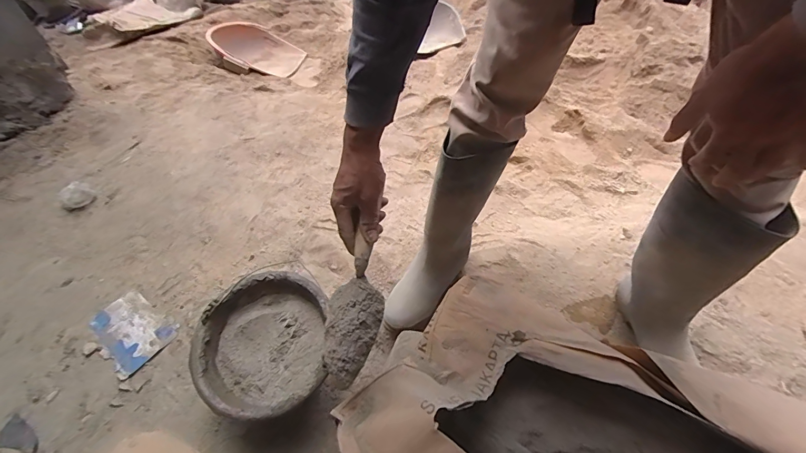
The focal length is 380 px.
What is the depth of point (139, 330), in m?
0.878
